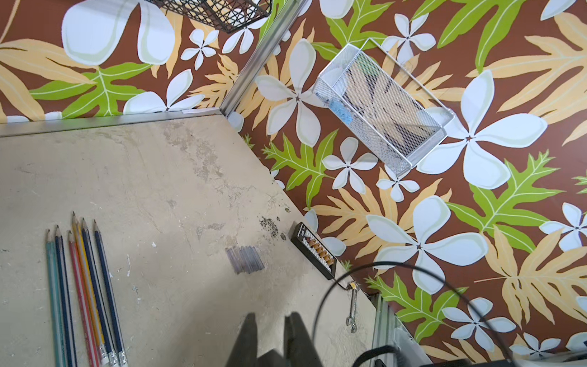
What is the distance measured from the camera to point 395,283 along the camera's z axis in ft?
2.412

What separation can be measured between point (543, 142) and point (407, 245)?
0.340 metres

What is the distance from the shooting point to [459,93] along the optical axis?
0.561 metres

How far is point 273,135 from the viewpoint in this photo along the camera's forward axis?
0.767m

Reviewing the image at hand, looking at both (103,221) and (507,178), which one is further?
(507,178)

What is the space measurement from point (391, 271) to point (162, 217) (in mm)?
637

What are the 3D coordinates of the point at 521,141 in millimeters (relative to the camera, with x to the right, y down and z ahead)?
(464, -78, 542)

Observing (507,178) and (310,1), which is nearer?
(507,178)

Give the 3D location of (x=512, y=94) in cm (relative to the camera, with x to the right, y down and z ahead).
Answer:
(43.4, -16.5, 52.9)

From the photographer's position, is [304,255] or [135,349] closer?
[135,349]

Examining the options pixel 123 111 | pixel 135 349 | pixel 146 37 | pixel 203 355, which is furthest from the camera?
pixel 123 111

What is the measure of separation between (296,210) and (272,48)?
1.424 ft

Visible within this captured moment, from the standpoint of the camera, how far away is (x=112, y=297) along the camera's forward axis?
0.922ft

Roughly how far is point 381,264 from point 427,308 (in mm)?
164

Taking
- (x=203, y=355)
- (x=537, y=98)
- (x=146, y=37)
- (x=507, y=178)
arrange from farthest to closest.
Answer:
(x=507, y=178) > (x=537, y=98) > (x=146, y=37) > (x=203, y=355)

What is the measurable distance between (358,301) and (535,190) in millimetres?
450

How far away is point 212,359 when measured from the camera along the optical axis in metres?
0.329

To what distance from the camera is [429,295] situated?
70.4 cm

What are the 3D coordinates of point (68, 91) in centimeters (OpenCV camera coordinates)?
(-36.7, -14.0, 36.5)

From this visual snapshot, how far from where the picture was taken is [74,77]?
0.356m

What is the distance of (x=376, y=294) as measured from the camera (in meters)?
0.764

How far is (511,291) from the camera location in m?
0.620

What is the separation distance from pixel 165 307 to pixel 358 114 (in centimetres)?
48.0
